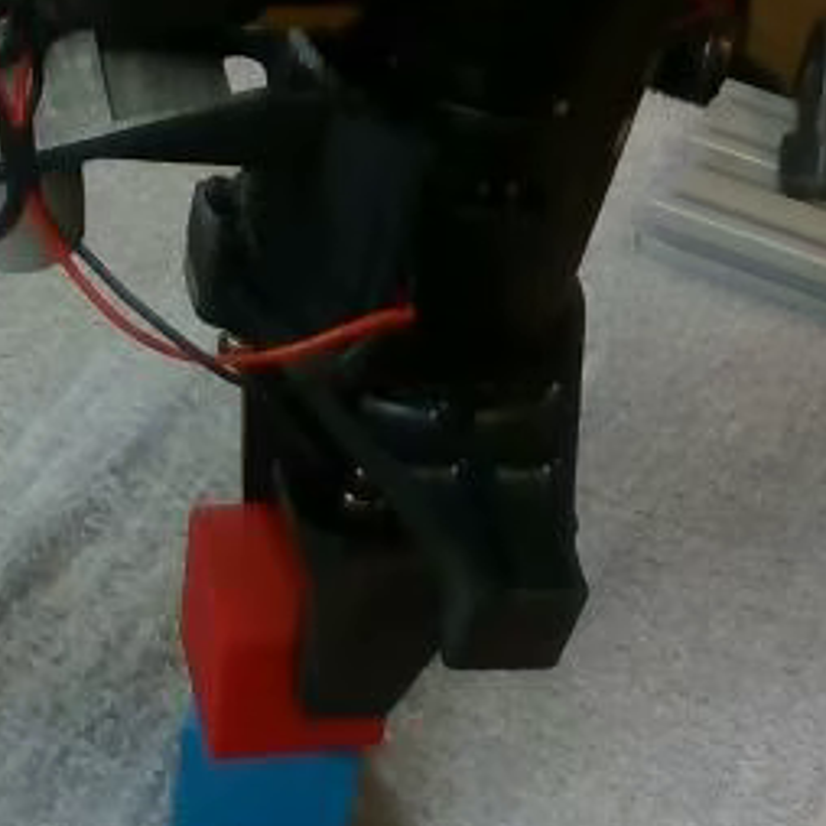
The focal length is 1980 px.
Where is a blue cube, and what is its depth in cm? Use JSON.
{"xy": [284, 804], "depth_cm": 46.1}
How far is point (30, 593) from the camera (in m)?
0.53
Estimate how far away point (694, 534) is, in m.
0.55
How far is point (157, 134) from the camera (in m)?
0.31
